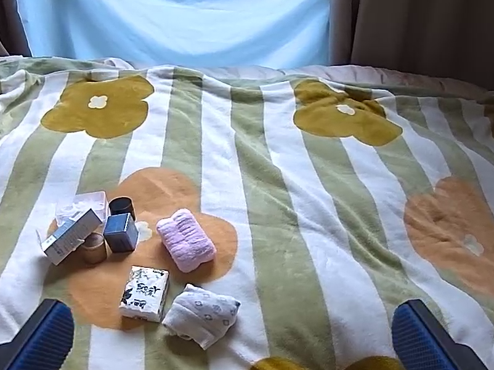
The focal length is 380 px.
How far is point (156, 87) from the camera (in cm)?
85.3
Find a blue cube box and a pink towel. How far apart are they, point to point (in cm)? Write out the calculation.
Blue cube box: at (119, 231), depth ≈ 47.4 cm
Pink towel: at (180, 233), depth ≈ 47.3 cm
Gap in the image plane ≈ 8.1 cm
Depth gap = 47.4 − 47.3 = 0.1 cm
Distance = √(gap in the image plane² + depth gap²) = √(8.1² + 0.1²) = 8.1 cm
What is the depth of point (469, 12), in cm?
88.9
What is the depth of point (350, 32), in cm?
101.9
